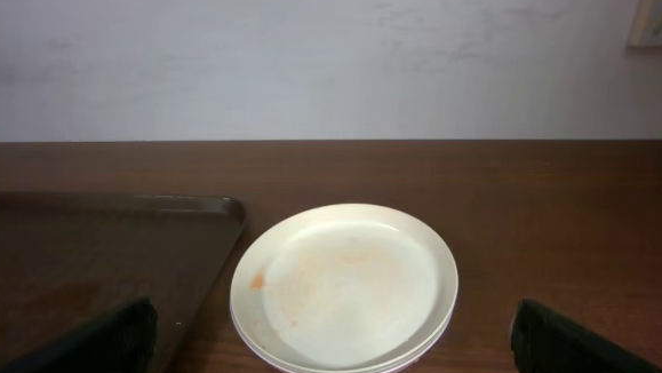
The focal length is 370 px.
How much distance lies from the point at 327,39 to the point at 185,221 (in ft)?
1.072

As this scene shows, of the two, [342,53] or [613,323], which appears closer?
[613,323]

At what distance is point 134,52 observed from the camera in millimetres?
594

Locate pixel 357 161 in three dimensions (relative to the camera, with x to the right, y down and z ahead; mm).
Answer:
(39, -37, 553)

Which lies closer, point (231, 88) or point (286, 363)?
point (286, 363)

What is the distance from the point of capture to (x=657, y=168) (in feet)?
1.583

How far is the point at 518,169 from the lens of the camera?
503 millimetres

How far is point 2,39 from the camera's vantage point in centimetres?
61.1

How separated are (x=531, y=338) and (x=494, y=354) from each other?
0.215m

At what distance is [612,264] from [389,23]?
39.8 cm

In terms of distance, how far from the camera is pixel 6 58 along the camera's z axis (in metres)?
0.629

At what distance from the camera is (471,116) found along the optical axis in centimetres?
57.8

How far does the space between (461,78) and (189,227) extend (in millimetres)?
432

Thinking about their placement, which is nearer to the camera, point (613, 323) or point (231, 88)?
point (613, 323)

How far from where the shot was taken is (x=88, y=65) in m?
0.616

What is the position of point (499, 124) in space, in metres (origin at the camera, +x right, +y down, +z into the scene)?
(0.264, -0.098, 0.579)

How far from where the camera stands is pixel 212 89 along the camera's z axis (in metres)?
0.611

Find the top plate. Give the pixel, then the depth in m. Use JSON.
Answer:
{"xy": [347, 284], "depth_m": 0.329}
